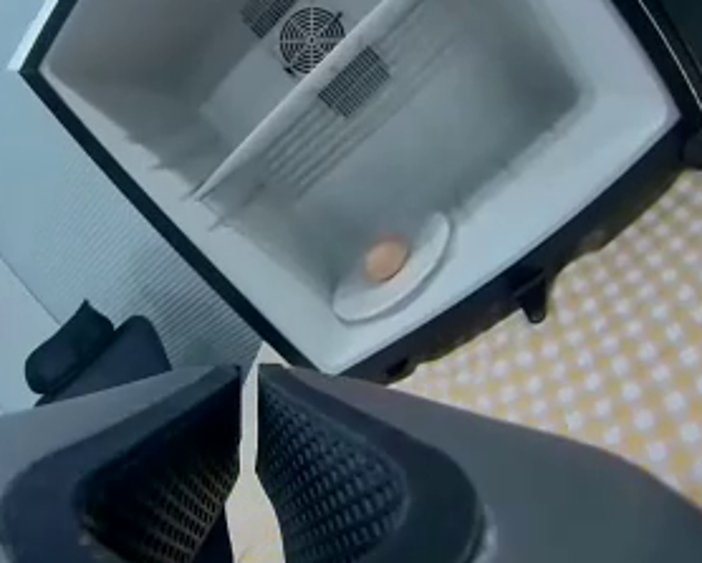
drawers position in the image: no drawers in view
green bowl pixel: not in frame
egg visible: YES
